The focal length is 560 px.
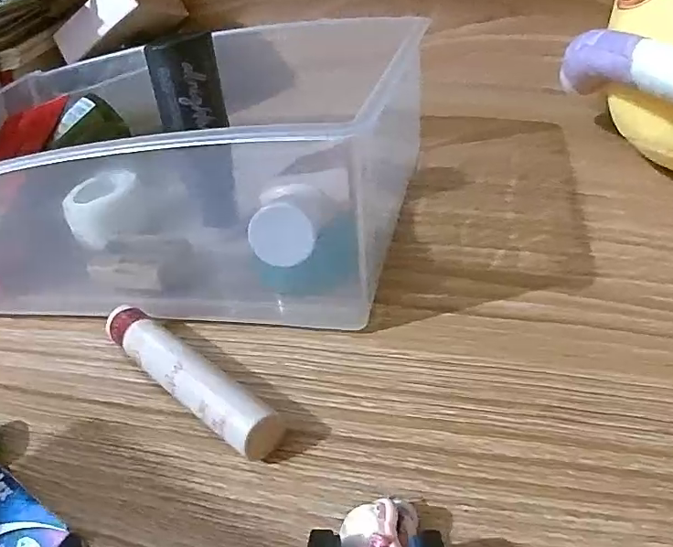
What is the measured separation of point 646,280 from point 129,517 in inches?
7.76

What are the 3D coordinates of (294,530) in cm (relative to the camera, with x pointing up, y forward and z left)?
(-6.3, 13.0, 1.1)

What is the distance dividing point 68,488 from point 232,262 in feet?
0.287

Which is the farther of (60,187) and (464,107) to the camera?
(464,107)

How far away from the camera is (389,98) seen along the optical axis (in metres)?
0.165

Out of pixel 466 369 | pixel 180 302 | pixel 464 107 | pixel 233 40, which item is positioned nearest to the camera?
pixel 466 369

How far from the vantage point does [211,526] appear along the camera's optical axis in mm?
133

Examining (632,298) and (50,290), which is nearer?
(632,298)

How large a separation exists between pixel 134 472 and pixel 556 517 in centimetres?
11.8

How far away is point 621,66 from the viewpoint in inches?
8.34

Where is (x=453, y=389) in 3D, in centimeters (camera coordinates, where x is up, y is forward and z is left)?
(-3.4, 16.2, -3.5)

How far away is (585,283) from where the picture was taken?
0.646 ft

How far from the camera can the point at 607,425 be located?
0.143m

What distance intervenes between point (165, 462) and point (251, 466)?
0.088 feet

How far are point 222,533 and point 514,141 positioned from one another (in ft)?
0.854

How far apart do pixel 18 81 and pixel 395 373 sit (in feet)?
1.024

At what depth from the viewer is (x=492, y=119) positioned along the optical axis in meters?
0.335

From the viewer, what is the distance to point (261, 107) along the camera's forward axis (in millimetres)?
310

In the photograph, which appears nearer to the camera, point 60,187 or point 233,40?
point 60,187

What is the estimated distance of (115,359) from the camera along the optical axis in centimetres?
19.4

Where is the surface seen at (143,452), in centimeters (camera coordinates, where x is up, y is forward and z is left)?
(-5.1, 15.6, 5.9)

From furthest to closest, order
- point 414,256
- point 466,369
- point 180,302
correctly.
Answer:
point 414,256 → point 180,302 → point 466,369

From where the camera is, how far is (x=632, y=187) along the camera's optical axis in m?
0.256
